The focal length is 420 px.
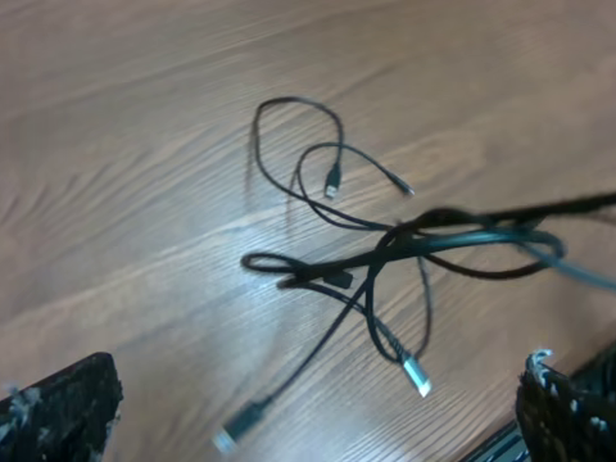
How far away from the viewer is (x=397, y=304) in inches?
20.01

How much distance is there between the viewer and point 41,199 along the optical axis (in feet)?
1.50

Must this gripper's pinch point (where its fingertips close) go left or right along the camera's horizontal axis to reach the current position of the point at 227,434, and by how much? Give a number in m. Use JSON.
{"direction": "left", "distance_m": 0.086}

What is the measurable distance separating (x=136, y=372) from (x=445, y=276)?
377mm

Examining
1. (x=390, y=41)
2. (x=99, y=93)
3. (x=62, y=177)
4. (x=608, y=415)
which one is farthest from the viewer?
(x=390, y=41)

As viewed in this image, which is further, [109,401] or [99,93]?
[99,93]

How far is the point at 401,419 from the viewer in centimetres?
47.7

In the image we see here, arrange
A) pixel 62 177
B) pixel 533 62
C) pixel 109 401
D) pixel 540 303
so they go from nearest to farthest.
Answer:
pixel 109 401 → pixel 62 177 → pixel 540 303 → pixel 533 62

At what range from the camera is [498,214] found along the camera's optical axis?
1.856ft

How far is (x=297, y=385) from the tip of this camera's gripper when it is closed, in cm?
39.4

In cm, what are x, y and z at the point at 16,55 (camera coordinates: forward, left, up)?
(49.2, 33.8, 20.3)

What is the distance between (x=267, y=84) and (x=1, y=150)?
1.021 feet

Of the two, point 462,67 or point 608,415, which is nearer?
point 608,415

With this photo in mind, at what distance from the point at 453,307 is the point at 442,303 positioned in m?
0.02

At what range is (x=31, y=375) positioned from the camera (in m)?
0.42

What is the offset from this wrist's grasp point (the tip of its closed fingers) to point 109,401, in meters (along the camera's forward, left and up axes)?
(-0.001, 0.047, -0.004)

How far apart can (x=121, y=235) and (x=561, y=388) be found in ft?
1.52

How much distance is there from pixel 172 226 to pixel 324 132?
224 millimetres

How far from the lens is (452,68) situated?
2.015 ft

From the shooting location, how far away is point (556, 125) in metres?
0.63

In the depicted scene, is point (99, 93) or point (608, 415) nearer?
point (608, 415)

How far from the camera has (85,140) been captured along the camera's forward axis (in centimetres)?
48.3

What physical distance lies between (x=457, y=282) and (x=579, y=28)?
1.705 ft

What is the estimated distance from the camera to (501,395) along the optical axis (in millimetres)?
507

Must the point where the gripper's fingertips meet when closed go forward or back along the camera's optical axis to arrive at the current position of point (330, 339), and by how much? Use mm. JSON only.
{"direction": "forward", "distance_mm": 387}

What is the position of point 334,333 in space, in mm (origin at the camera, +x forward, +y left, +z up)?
(486, -31, -119)

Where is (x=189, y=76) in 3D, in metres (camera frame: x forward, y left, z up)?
(0.528, 0.148, 0.194)
